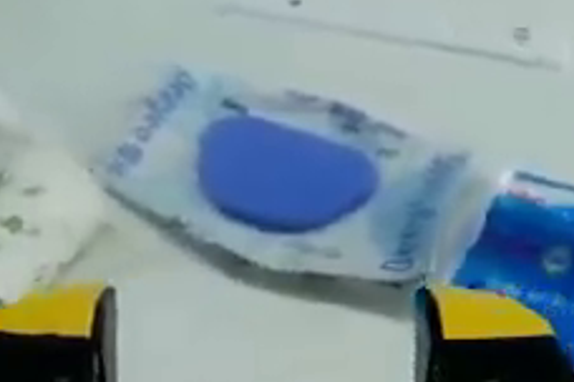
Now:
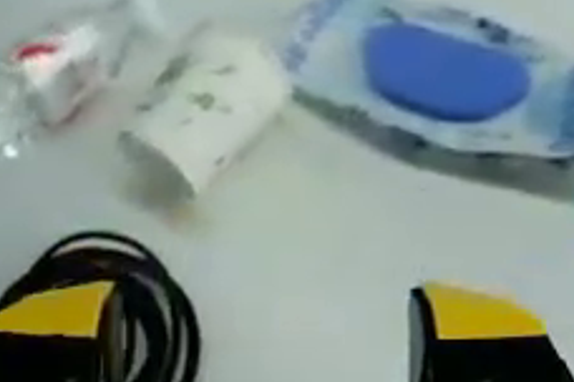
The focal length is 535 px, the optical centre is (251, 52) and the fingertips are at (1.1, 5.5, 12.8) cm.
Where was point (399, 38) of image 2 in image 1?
[237, 136]
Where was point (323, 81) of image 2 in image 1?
[152, 188]
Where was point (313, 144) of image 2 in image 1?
[139, 255]
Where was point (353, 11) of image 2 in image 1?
[195, 103]
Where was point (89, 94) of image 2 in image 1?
out of view
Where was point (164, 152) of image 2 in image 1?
out of view
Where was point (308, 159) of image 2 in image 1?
[132, 272]
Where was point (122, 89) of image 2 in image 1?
out of view
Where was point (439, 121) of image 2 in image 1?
[266, 234]
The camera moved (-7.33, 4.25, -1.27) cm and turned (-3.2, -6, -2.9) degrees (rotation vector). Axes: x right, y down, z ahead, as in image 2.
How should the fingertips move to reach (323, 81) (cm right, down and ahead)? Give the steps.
In image 1: (152, 188)
Lens distortion: small
Without the rotation = (152, 188) rotated by (3.2, 6, 2.9) degrees = (204, 151)
Parallax in x = 204 - 323 = -119 px
Pixels from centre = 204 - 251 = -47 px
Depth = (focal length * move right - pixels from centre * move ahead) / parallax = (535 * (-7.33) - (-47) * (-1.27)) / (-119) = (-3921.55 - 59.69) / (-119) = -3981.24 / (-119) = 33.5 cm
Right of the camera = (x - centre x) * depth / focal length = (323 - 251) * 33.5 / 535 = 4.5 cm
Down from the camera = (y - centre y) * depth / focal length = (81 - 52) * 33.5 / 535 = 1.8 cm
Offset = (right, down, depth) - fingertips = (4.5, 1.8, 33.5) - (1.1, 5.5, 12.8) = (3.4, -3.7, 20.7) cm
Between the fingers? no
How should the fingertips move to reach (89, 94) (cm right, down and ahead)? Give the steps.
In image 1: out of view, so can't triangulate
Depth by eye: about 35.3 cm
Right of the camera: about -11.1 cm
Down from the camera: about 2.9 cm
Offset = (right, down, depth) - fingertips = (-11.1, 2.9, 35.3) - (1.1, 5.5, 12.8) = (-12.2, -2.6, 22.5) cm
Between the fingers? no
